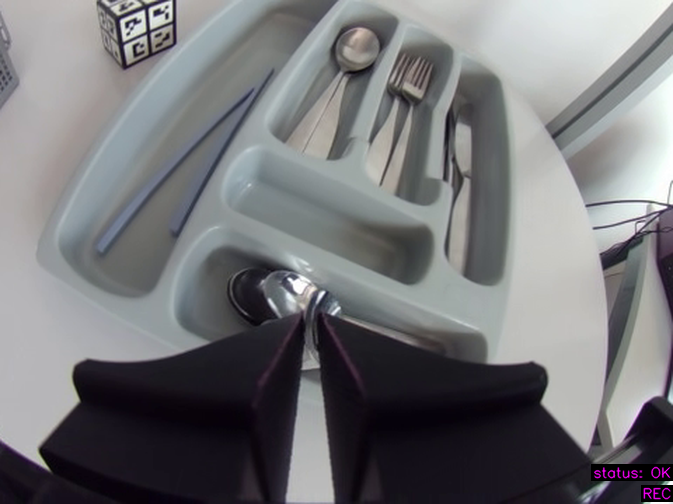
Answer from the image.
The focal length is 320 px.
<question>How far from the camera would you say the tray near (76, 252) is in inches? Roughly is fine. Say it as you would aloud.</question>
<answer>six inches</answer>
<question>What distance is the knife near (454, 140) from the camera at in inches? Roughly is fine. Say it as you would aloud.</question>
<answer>twelve inches</answer>
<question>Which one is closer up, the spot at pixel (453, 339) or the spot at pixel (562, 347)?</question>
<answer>the spot at pixel (453, 339)</answer>
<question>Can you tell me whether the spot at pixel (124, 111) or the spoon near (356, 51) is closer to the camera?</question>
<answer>the spot at pixel (124, 111)</answer>
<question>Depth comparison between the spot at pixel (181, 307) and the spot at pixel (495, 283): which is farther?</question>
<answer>the spot at pixel (495, 283)</answer>
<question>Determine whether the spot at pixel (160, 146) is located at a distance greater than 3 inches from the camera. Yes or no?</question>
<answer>yes</answer>
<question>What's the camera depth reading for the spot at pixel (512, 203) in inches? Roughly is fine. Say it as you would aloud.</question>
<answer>nine inches</answer>
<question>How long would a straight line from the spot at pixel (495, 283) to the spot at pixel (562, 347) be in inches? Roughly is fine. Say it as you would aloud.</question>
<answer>seven inches</answer>
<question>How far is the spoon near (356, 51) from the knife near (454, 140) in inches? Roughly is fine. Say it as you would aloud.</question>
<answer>five inches</answer>
